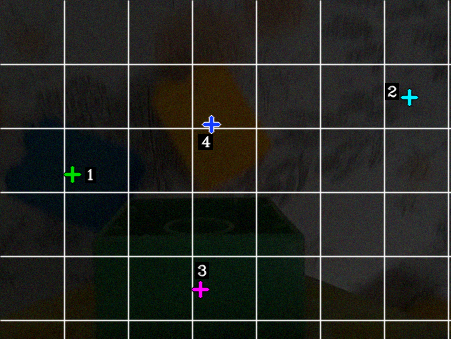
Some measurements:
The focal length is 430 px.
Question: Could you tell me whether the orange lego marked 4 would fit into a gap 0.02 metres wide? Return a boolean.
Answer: False

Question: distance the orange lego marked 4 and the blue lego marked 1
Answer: 0.053 metres

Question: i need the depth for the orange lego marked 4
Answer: 0.157 metres

